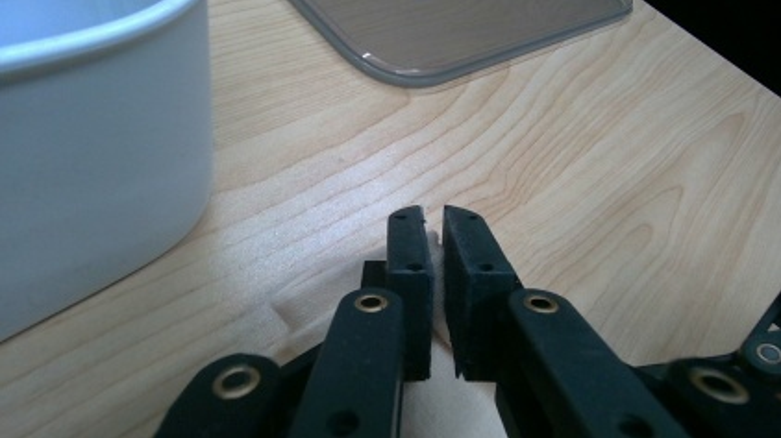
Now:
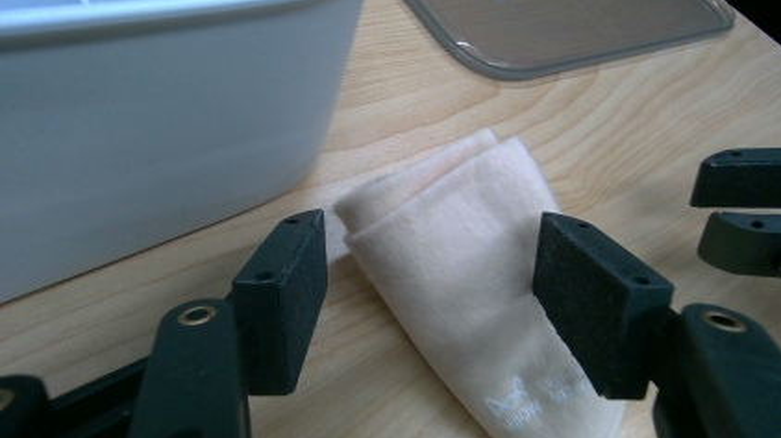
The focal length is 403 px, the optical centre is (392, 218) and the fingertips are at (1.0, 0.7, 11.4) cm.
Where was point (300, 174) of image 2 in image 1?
[188, 225]
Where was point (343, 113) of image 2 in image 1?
[240, 145]
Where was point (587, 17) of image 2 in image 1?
[494, 13]
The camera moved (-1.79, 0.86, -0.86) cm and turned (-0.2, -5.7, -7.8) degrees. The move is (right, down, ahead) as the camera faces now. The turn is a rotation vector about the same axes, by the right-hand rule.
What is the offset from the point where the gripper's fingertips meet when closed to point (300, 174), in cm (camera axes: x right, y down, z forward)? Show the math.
Match in image 1: (188, 225)
Lens distortion: small
Without the rotation = (188, 225) rotated by (0.2, 5.7, 7.8) degrees = (237, 199)
Shift in x = 237 - 300 = -63 px
Pixels from centre = 237 - 392 = -155 px
Depth = (focal length * move right - pixels from centre * move ahead) / shift = (403 * (-1.79) - (-155) * (-0.86)) / (-63) = (-721.37 - 133.3) / (-63) = -854.67 / (-63) = 13.6 cm
Right of the camera = (x - centre x) * depth / focal length = (300 - 392) * 13.6 / 403 = -3.1 cm
Down from the camera = (y - centre y) * depth / focal length = (174 - 218) * 13.6 / 403 = -1.5 cm
From the fingertips = (right, down, depth) - fingertips = (-3.1, -1.5, 13.6) - (1.0, 0.7, 11.4) = (-4.1, -2.2, 2.2) cm
Would closing now pinch that exact spot? no
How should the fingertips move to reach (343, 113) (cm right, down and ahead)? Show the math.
Match in image 1: (240, 145)
Lens distortion: small
Without the rotation = (240, 145) rotated by (0.2, 5.7, 7.8) degrees = (295, 129)
Shift in x = 295 - 343 = -48 px
Pixels from centre = 295 - 392 = -97 px
Depth = (focal length * move right - pixels from centre * move ahead) / shift = (403 * (-1.79) - (-97) * (-0.86)) / (-48) = (-721.37 - 83.42) / (-48) = -804.79 / (-48) = 16.8 cm
Right of the camera = (x - centre x) * depth / focal length = (343 - 392) * 16.8 / 403 = -2.0 cm
Down from the camera = (y - centre y) * depth / focal length = (113 - 218) * 16.8 / 403 = -4.4 cm
From the fingertips = (right, down, depth) - fingertips = (-2.0, -4.4, 16.8) - (1.0, 0.7, 11.4) = (-3.0, -5.1, 5.4) cm
Would closing now pinch that exact spot? no
